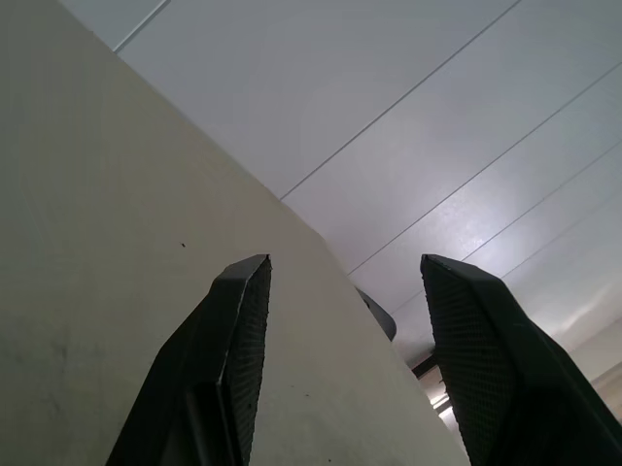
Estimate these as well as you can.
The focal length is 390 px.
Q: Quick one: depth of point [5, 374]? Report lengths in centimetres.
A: Approx. 10.1 centimetres
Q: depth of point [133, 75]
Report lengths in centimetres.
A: Approx. 48.9 centimetres
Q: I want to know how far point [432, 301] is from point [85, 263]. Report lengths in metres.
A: Approx. 0.139 metres
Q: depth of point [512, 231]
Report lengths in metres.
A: Approx. 1.132 metres
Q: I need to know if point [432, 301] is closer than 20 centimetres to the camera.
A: Yes
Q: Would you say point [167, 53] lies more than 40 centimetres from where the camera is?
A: Yes
